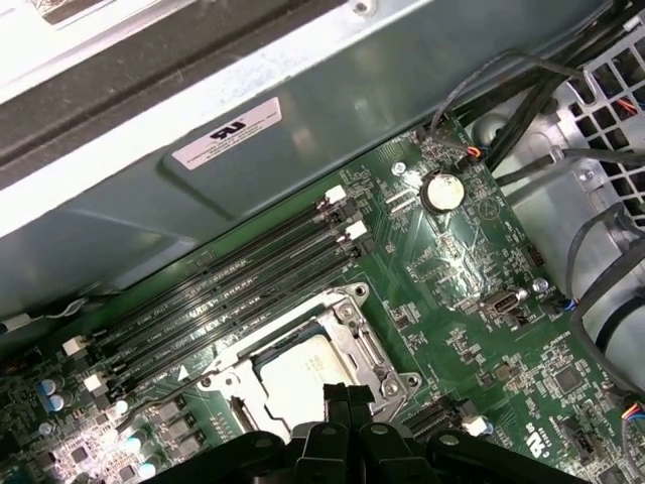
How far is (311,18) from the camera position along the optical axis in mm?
68

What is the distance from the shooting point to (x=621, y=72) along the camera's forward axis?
19.0 cm

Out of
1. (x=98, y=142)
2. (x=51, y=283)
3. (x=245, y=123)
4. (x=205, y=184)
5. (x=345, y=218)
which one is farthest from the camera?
(x=345, y=218)

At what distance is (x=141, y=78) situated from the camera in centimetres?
6.4

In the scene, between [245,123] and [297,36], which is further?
[245,123]

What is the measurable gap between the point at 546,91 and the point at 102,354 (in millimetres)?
280

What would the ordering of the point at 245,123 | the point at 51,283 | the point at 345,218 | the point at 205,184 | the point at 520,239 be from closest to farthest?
the point at 245,123 → the point at 205,184 → the point at 51,283 → the point at 345,218 → the point at 520,239

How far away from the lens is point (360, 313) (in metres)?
0.21

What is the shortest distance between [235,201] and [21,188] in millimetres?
108

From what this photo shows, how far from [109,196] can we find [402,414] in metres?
0.18

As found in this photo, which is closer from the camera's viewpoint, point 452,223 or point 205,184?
point 205,184

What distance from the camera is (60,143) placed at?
6.5cm

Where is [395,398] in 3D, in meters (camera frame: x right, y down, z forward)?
(0.038, 0.079, 0.207)

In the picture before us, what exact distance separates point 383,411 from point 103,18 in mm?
278

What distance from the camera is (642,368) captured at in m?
0.23

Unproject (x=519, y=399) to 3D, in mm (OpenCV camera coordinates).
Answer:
(107, 83, 215)

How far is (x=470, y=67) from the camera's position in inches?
6.96

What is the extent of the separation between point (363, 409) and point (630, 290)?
19.9 cm

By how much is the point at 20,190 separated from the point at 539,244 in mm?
247

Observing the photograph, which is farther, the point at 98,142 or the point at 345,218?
the point at 345,218

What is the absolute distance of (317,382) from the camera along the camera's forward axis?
20.3 centimetres

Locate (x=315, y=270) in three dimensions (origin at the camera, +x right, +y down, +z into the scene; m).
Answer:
(-0.003, 0.013, 0.212)

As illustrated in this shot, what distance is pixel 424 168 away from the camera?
0.22 m
